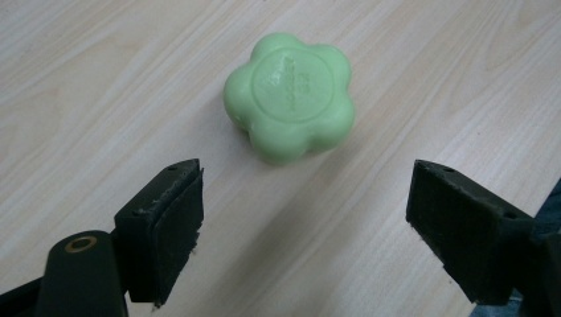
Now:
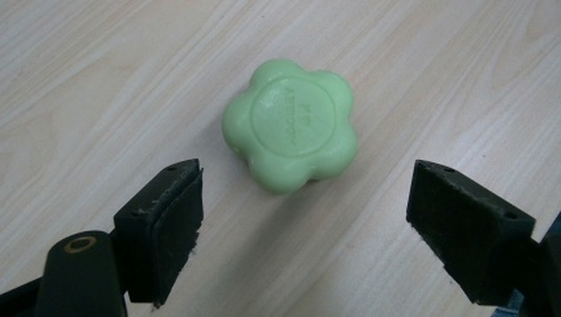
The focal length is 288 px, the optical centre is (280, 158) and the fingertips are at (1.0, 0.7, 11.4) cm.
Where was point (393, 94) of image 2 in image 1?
[390, 74]
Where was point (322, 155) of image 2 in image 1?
[320, 121]
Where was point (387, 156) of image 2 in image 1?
[384, 132]
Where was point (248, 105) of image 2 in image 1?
[249, 73]
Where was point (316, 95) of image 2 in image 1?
[315, 65]
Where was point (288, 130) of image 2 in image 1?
[287, 97]
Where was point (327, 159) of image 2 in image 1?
[325, 125]
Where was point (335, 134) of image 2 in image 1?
[333, 102]
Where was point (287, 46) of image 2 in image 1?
[287, 28]
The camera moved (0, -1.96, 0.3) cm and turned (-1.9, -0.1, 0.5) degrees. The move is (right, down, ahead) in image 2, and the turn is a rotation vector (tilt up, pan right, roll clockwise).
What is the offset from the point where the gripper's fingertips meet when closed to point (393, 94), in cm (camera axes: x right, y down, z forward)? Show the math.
Same point in image 1: (390, 74)
Lens distortion: small
Corrected for the turn = (390, 74) rotated by (1.9, 0.1, -0.5) degrees = (391, 62)
Parallax in y = 62 - 94 = -32 px
Pixels from centre = 62 - 158 = -96 px
Depth = (focal length × move down - pixels from centre × move ahead) / parallax = (288 × (-1.96) - (-96) × 0.3) / (-32) = (-564.48 - (-28.8)) / (-32) = -535.68 / (-32) = 16.7 cm
Right of the camera = (x - centre x) × depth / focal length = (393 - 280) × 16.7 / 288 = 6.6 cm
Down from the camera = (y - centre y) × depth / focal length = (94 - 158) × 16.7 / 288 = -3.7 cm
Offset = (right, down, depth) - fingertips = (6.6, -3.7, 16.7) - (1.0, 0.7, 11.4) = (5.6, -4.4, 5.3) cm
Between the fingers? no
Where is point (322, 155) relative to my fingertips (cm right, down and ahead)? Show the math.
Same point in image 1: (320, 121)
Lens distortion: small
Corrected for the turn = (320, 121) rotated by (1.9, 0.1, -0.5) degrees = (320, 111)
Parallax in y = 111 - 155 = -44 px
Pixels from centre = 111 - 158 = -47 px
Depth = (focal length × move down - pixels from centre × move ahead) / parallax = (288 × (-1.96) - (-47) × 0.3) / (-44) = (-564.48 - (-14.1)) / (-44) = -550.38 / (-44) = 12.5 cm
Right of the camera = (x - centre x) × depth / focal length = (322 - 280) × 12.5 / 288 = 1.8 cm
Down from the camera = (y - centre y) × depth / focal length = (155 - 158) × 12.5 / 288 = -0.1 cm
Offset = (right, down, depth) - fingertips = (1.8, -0.1, 12.5) - (1.0, 0.7, 11.4) = (0.8, -0.8, 1.1) cm
Between the fingers? maybe
